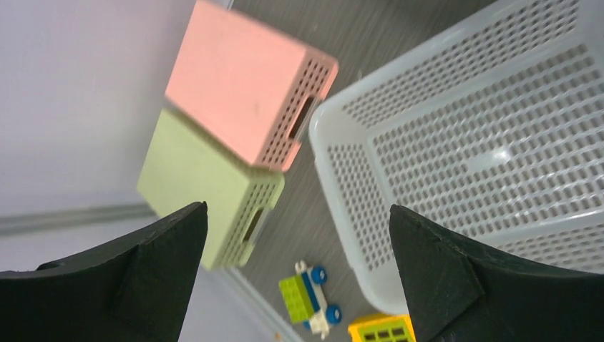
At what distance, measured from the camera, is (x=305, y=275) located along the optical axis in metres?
0.48

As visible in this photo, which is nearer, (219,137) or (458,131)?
(458,131)

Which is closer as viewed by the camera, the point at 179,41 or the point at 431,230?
the point at 431,230

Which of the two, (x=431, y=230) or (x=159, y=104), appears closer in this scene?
(x=431, y=230)

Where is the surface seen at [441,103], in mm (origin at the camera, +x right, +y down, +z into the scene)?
(185, -90, 410)

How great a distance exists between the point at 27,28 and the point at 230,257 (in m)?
0.46

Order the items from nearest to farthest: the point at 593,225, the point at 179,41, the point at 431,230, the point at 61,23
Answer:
the point at 431,230 → the point at 593,225 → the point at 61,23 → the point at 179,41

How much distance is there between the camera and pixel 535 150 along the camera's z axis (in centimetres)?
35.7

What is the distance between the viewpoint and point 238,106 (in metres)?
0.49

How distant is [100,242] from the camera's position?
611 millimetres

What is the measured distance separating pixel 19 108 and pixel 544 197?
74.2cm

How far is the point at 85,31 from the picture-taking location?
483mm

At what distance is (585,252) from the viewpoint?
13.19 inches

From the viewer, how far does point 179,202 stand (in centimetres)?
57.2

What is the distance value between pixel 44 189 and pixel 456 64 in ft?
2.33

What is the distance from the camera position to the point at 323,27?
0.50 meters

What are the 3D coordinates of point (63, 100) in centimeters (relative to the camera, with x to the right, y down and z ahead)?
(-40.0, -11.8, 51.3)

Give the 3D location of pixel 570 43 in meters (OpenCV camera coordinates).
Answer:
(0.296, -0.141, 0.339)

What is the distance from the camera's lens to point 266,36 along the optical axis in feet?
1.51

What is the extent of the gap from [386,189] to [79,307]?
0.42m

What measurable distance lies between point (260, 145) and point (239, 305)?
369mm

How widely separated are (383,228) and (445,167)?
0.12 metres

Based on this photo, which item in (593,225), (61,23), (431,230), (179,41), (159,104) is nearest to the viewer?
(431,230)
